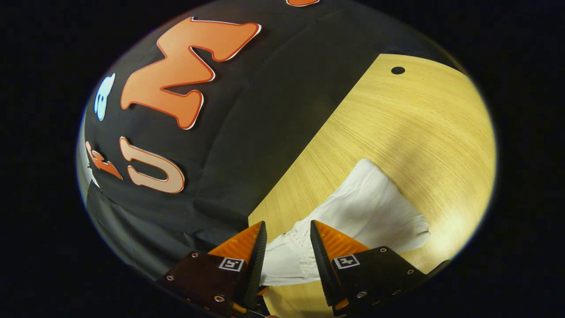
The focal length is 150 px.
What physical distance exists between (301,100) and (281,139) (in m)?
0.147

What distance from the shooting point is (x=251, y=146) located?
41.0 cm

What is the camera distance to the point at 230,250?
0.081 m

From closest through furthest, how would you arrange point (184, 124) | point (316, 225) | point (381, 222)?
point (316, 225) < point (381, 222) < point (184, 124)

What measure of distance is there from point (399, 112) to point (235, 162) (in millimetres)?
494

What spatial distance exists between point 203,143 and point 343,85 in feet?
1.539

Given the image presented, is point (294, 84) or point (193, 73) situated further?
point (294, 84)

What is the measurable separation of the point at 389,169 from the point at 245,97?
0.381 metres

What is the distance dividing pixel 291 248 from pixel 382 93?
576 millimetres

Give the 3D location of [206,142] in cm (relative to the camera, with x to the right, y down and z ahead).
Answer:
(-21.5, -6.3, 35.2)

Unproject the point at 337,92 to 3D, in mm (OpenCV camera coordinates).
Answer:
(169, -249, 372)

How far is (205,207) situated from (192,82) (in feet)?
1.822

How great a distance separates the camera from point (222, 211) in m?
0.568

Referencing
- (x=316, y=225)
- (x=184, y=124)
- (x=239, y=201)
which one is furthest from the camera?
(x=239, y=201)

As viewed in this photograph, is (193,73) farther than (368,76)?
No

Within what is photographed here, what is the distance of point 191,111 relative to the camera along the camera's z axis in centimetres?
27.6

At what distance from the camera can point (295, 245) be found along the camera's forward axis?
332 millimetres

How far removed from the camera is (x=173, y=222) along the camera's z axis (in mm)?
518

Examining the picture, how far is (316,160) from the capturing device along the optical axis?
44.8cm

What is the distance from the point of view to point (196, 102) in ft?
0.873

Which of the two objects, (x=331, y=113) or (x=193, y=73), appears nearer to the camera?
(x=193, y=73)

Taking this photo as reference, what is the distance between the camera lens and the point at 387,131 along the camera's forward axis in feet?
0.862

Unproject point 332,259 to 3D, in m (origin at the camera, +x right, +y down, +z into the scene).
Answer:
(0.032, 0.072, 0.068)
